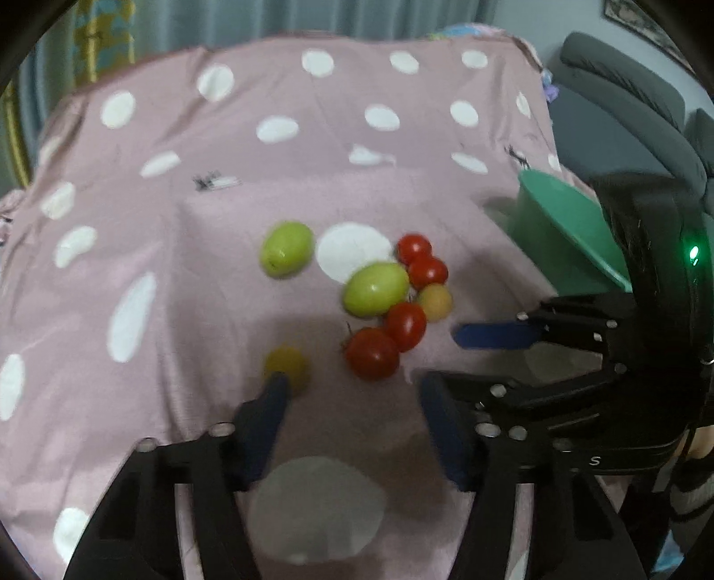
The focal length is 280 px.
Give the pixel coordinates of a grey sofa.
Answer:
(625, 103)

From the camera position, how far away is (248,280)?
19.4 centimetres

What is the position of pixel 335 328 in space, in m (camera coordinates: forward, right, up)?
(0.182, -0.013, -0.016)

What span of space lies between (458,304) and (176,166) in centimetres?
42.0

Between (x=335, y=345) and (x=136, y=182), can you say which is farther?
(x=136, y=182)

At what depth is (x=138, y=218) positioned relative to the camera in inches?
9.01

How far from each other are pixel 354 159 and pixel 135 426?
355 millimetres

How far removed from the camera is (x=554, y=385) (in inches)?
3.53

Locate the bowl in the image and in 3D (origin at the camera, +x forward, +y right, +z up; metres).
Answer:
[562, 228], at (0.161, 0.160, 0.059)

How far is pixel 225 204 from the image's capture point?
0.721 ft

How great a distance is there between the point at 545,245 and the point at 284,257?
21.0 centimetres

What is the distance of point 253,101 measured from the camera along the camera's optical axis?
1.198ft

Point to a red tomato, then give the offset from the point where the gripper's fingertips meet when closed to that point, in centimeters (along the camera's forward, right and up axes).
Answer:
(372,354), offset (1.8, 1.0, 0.8)

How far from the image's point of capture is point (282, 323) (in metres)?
0.179

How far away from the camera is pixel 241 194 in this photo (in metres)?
0.226

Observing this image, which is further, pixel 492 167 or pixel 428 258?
pixel 492 167

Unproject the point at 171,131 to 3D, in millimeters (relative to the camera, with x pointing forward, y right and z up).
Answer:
(323, -315, 297)

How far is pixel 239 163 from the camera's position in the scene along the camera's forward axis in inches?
12.47

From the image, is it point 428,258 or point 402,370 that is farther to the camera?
point 428,258

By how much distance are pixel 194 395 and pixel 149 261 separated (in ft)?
0.406

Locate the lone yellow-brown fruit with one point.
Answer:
[285,365]
